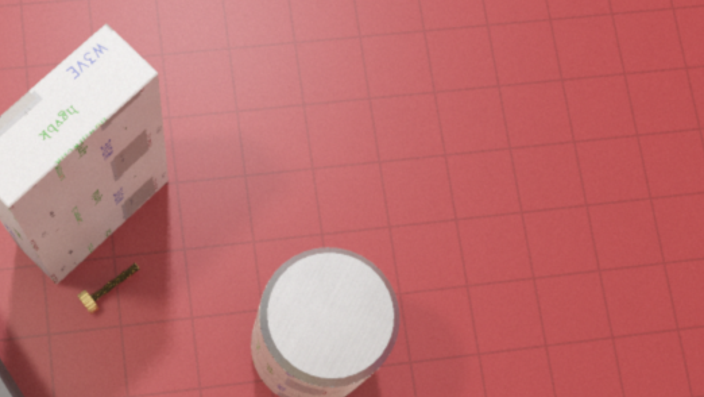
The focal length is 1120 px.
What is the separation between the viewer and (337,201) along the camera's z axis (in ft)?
2.340

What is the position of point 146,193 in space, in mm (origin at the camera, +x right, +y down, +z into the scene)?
(-126, -3, 683)

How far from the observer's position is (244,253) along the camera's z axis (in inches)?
27.41

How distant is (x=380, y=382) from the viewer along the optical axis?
0.685m

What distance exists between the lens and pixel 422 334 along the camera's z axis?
2.286 ft

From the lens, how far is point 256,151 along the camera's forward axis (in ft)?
2.348

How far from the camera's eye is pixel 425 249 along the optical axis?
0.712 m

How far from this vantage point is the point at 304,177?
0.715 m

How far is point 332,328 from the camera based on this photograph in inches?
22.79

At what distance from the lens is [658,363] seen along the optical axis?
0.711m
